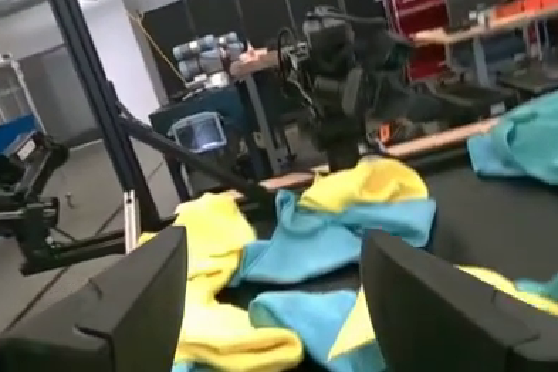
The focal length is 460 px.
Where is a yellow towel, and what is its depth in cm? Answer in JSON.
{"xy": [381, 181], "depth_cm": 62.8}
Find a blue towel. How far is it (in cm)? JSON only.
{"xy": [311, 247], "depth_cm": 62.5}
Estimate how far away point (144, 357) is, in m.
0.072
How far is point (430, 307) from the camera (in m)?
0.075
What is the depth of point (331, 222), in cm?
65.3
